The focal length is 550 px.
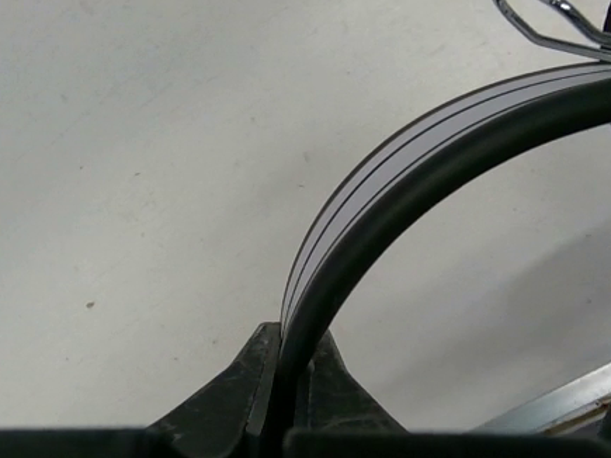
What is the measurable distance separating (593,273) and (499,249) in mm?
55

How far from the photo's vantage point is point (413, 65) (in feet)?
1.125

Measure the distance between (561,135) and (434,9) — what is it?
274mm

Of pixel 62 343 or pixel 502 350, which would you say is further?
pixel 62 343

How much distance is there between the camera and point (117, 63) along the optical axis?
1.320ft

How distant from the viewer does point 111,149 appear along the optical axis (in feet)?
1.332

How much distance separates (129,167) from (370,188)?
32.2 cm

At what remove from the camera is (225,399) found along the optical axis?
0.300 ft

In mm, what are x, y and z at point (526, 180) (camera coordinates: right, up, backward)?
(130, 28, -325)

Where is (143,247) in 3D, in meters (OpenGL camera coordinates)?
(-0.117, -0.014, -0.401)

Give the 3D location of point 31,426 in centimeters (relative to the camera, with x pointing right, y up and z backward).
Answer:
(-22.2, -16.0, -43.6)

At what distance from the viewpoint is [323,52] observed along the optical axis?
0.359 metres

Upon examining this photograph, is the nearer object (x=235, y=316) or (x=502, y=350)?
(x=502, y=350)

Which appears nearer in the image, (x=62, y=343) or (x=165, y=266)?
(x=165, y=266)

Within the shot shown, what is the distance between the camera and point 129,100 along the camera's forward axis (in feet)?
1.314

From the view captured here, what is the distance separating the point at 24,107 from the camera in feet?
1.399

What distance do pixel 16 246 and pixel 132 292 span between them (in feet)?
0.356

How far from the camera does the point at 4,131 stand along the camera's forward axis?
432mm

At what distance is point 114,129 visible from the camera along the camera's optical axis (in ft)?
1.328

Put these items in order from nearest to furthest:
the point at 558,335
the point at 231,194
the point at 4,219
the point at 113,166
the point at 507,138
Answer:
1. the point at 507,138
2. the point at 558,335
3. the point at 231,194
4. the point at 113,166
5. the point at 4,219

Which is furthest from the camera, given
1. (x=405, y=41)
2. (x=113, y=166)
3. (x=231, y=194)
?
(x=113, y=166)

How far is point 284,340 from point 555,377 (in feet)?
0.894

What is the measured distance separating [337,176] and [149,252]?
148 mm
